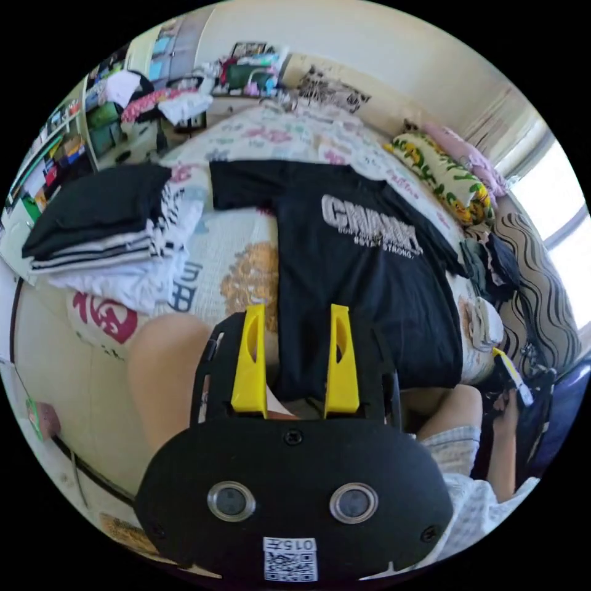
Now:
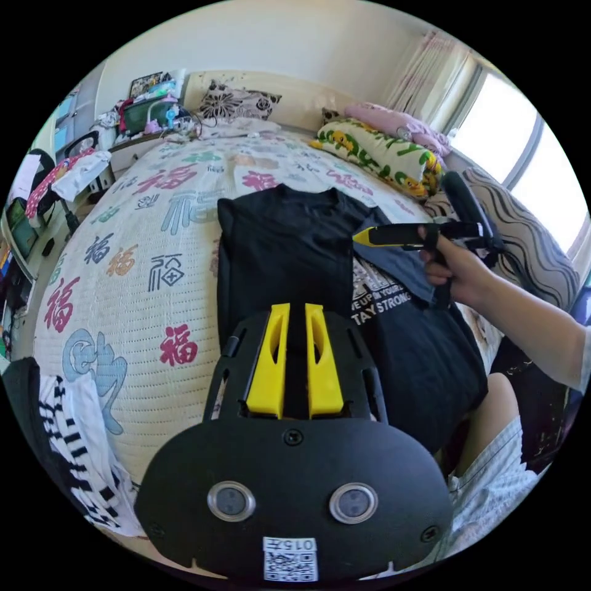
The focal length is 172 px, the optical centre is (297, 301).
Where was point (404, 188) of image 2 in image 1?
[452, 209]
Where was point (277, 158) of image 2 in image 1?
[352, 148]
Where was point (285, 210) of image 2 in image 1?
[345, 179]
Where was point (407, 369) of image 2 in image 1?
[391, 285]
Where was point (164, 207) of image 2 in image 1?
[268, 155]
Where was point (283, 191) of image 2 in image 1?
[348, 170]
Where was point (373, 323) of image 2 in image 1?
[377, 249]
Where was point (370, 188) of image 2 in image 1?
[418, 194]
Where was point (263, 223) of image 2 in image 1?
[330, 180]
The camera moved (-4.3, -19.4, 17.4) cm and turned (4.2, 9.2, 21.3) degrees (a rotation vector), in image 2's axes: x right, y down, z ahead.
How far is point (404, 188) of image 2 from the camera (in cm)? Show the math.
In image 1: (452, 209)
Lens distortion: too large to triangulate
Depth ≈ 89.3 cm
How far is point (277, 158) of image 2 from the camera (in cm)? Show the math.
In image 1: (352, 148)
Lens distortion: too large to triangulate
Depth ≈ 61.3 cm
